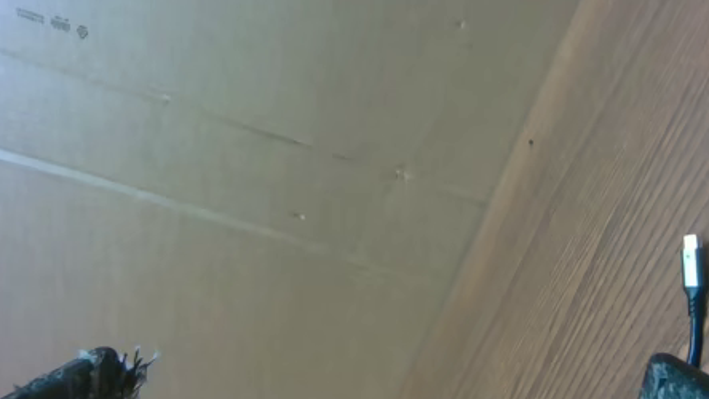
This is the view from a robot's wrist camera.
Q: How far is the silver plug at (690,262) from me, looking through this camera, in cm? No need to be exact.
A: The depth is 27cm.
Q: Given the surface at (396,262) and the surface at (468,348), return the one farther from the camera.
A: Farther: the surface at (396,262)
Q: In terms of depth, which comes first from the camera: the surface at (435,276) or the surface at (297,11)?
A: Should be the surface at (297,11).
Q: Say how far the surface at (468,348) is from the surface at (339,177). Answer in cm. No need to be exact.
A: I'd say 25cm.
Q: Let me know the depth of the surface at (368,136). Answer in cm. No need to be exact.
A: Somewhere near 62cm.
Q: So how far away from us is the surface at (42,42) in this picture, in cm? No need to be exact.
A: I'd say 61cm.
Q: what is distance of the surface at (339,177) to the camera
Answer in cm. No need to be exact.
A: 65cm.
